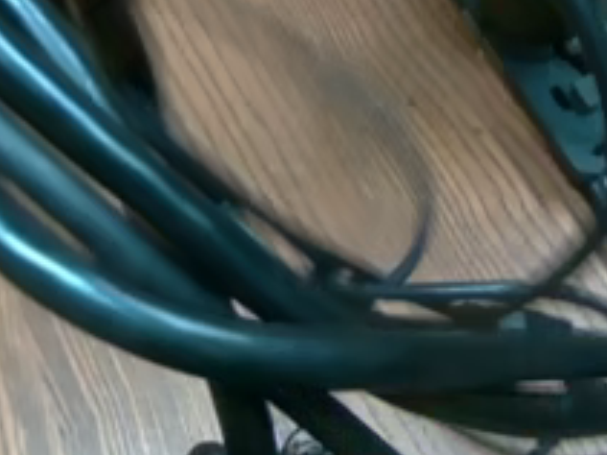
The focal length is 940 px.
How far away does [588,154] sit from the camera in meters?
0.471

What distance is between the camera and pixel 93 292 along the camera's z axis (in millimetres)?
68

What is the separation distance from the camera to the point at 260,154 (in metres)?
0.529

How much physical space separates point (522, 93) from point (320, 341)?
44.2 cm

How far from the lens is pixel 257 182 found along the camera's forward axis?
52.2 centimetres

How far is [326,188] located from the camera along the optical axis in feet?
1.689

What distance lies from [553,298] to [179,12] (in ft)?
0.930

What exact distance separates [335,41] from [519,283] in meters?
0.180

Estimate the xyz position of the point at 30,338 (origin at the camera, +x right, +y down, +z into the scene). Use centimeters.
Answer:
(-14.8, 5.9, 50.5)

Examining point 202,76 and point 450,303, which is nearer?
point 450,303

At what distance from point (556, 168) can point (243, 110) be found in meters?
0.178

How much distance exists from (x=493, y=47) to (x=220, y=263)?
1.491 feet

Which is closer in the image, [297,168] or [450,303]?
[450,303]

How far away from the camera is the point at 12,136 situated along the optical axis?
6.7 centimetres

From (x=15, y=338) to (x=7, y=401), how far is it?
34 mm

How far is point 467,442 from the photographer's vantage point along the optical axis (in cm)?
45.3

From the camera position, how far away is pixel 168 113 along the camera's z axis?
21.57 inches

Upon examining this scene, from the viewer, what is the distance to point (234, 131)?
0.537m

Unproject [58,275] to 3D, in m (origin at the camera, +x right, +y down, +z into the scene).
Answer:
(-0.018, 0.003, 0.068)

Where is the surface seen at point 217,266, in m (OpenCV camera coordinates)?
(-0.007, 0.003, 0.072)
